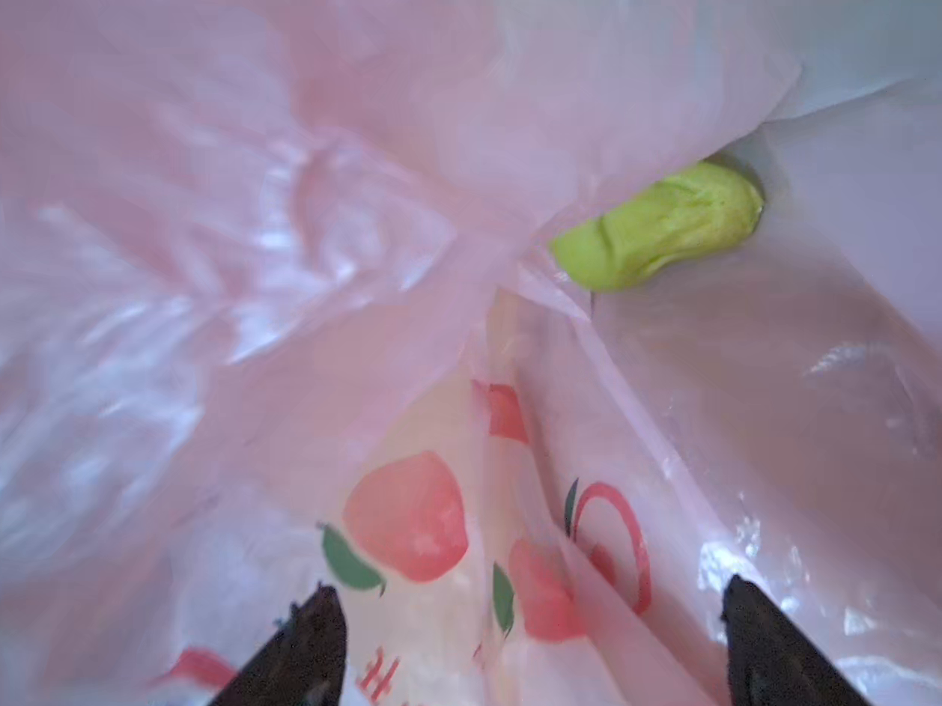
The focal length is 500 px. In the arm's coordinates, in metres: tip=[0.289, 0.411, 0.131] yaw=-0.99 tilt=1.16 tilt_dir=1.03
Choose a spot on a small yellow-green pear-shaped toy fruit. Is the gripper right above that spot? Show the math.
Small yellow-green pear-shaped toy fruit: pixel (660, 228)
Going straight down, the gripper lands at: (772, 607)
Gap right in the picture ≈ 0.000 m
Gap up in the picture ≈ 0.126 m
Picture right, in the arm's axes = (cos(yaw), sin(yaw)) = (cos(-0.99), sin(-0.99)) = (0.549, -0.836)
Picture up, in the arm's axes = (-sin(yaw), cos(yaw)) = (0.836, 0.549)
Move = gap right × picture right + gap up × picture up = 0.000 × (0.549, -0.836) + 0.126 × (0.836, 0.549) = (0.105, 0.069) m
Target = tip + move = (0.289, 0.411) + (0.105, 0.069) = (0.394, 0.480) m
Distance to move = √(0.105² + 0.069²) = 0.126 m
Lined up (within 0.02 m)? 0.126 ≥ 0.02, so no
